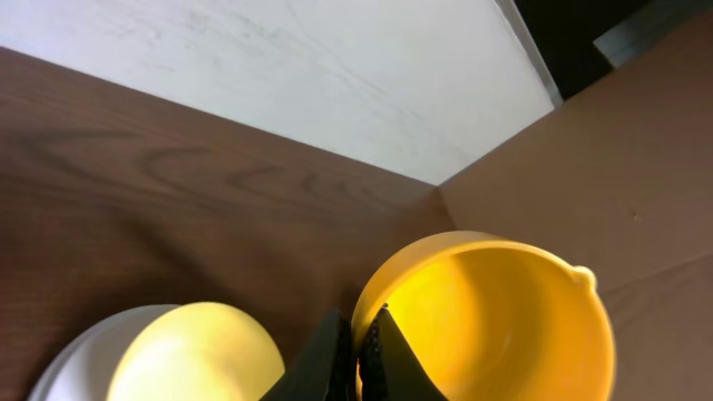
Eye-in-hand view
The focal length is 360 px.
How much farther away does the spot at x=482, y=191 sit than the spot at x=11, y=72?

The gap is 649 millimetres.

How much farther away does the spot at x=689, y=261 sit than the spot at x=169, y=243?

The gap is 320 millimetres.

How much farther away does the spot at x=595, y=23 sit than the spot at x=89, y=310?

The gap is 432 millimetres.

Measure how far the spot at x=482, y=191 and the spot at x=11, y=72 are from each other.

Close to 914 millimetres.

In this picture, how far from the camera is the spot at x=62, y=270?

About 272 millimetres.

